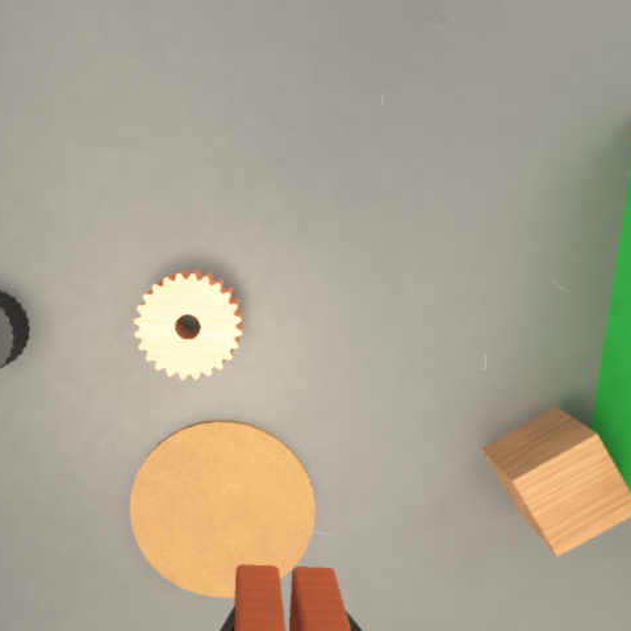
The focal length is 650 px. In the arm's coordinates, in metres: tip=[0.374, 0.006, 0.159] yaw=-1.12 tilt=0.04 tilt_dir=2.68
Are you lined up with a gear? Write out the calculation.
Gear: at (182, 341)
Going straight down, the gripper lands at: (270, 352)
Gap right in the picture ≈ -0.040 m
Gap up in the picture ≈ 0.008 m
Picture right, in the arm's axes = (cos(yaw), sin(yaw)) = (cos(-1.12), sin(-1.12)) = (0.436, -0.900)
Picture up, in the arm's axes = (-sin(yaw), cos(yaw)) = (0.900, 0.436)
Move = gap right × picture right + gap up × picture up = -0.040 × (0.436, -0.900) + 0.008 × (0.900, 0.436) = (-0.010, 0.039) m
Target = tip + move = (0.374, 0.006) + (-0.010, 0.039) = (0.364, 0.045) m
Length of the move = √((-0.010)² + 0.039²) = 0.040 m
Lined up (within 0.02 m)? 0.040 ≥ 0.02, so no
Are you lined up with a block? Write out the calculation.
Block: at (561, 480)
Going straight down, the gripper lands at: (270, 352)
Gap right in the picture ≈ 0.126 m
Gap up in the picture ≈ -0.041 m
Picture right, in the arm's axes = (cos(yaw), sin(yaw)) = (cos(-1.12), sin(-1.12)) = (0.436, -0.900)
Picture up, in the arm's axes = (-sin(yaw), cos(yaw)) = (0.900, 0.436)
Move = gap right × picture right + gap up × picture up = 0.126 × (0.436, -0.900) + (-0.041) × (0.900, 0.436) = (0.018, -0.131) m
Target = tip + move = (0.374, 0.006) + (0.018, -0.131) = (0.392, -0.125) m
Length of the move = √(0.018² + (-0.131)²) = 0.132 m
Lined up (within 0.02 m)? 0.132 ≥ 0.02, so no
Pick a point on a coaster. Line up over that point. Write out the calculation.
Coaster: at (221, 505)
Going straight down, the gripper lands at: (270, 352)
Gap right in the picture ≈ -0.021 m
Gap up in the picture ≈ -0.078 m
Picture right, in the arm's axes = (cos(yaw), sin(yaw)) = (cos(-1.12), sin(-1.12)) = (0.436, -0.900)
Picture up, in the arm's axes = (-sin(yaw), cos(yaw)) = (0.900, 0.436)
Move = gap right × picture right + gap up × picture up = -0.021 × (0.436, -0.900) + (-0.078) × (0.900, 0.436) = (-0.079, -0.015) m
Target = tip + move = (0.374, 0.006) + (-0.079, -0.015) = (0.295, -0.009) m
Length of the move = √((-0.079)² + (-0.015)²) = 0.080 m
Lined up before the move (within 0.02 m)? 0.080 ≥ 0.02, so no
